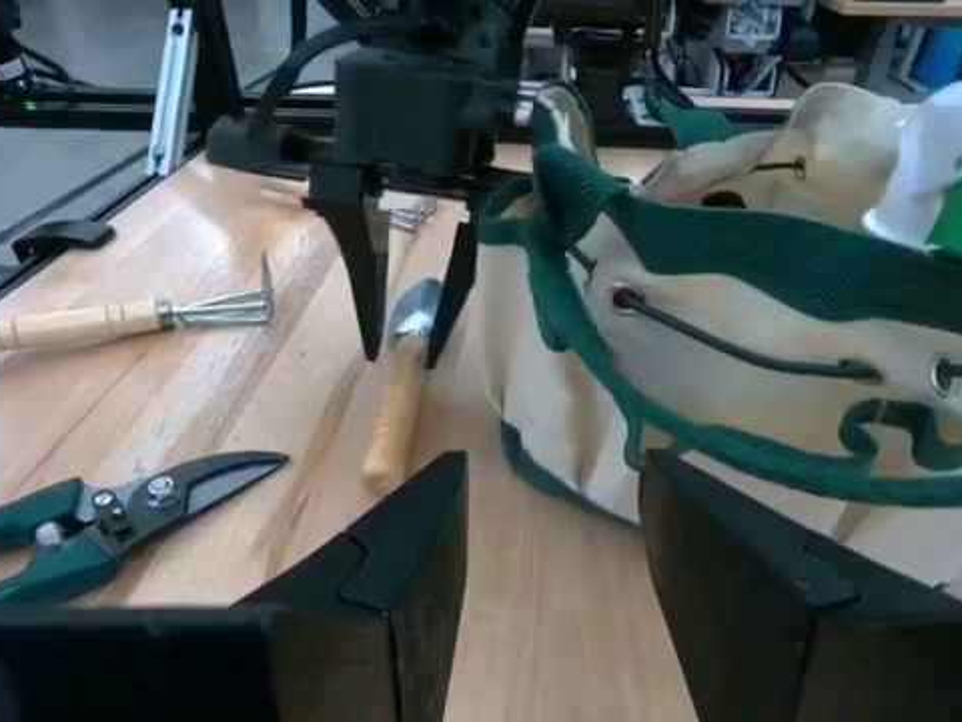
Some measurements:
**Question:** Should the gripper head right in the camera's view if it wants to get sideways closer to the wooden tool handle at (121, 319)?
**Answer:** no

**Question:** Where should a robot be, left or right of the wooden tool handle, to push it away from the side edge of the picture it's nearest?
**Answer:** left

